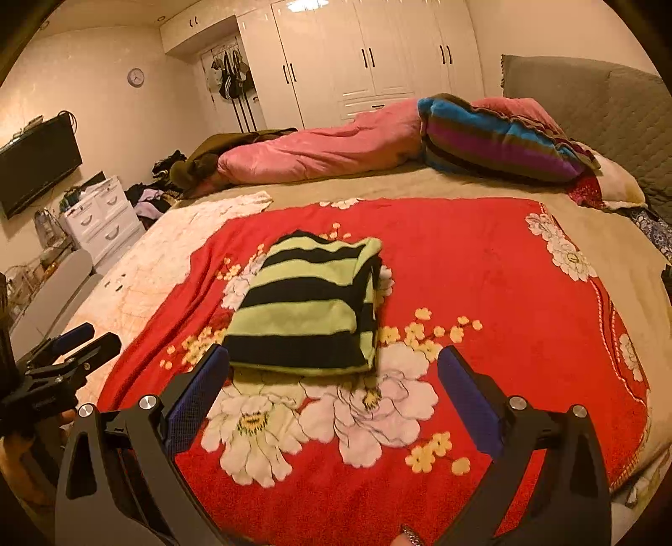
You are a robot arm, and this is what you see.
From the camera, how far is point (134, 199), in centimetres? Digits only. 146.2
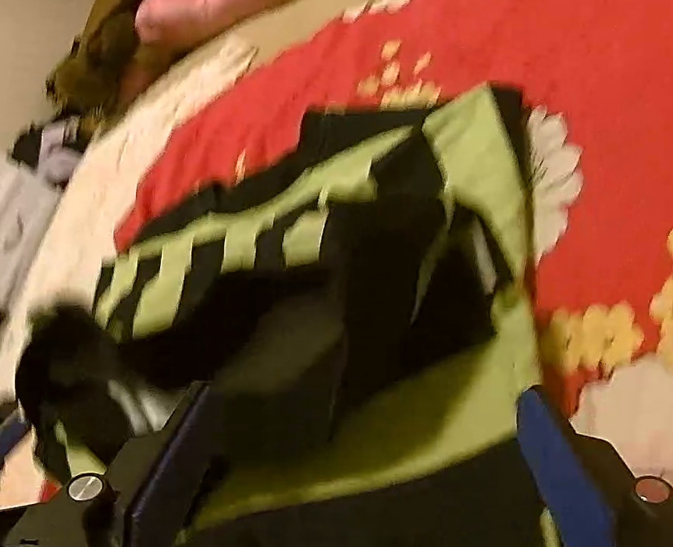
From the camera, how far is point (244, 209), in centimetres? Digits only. 37.8
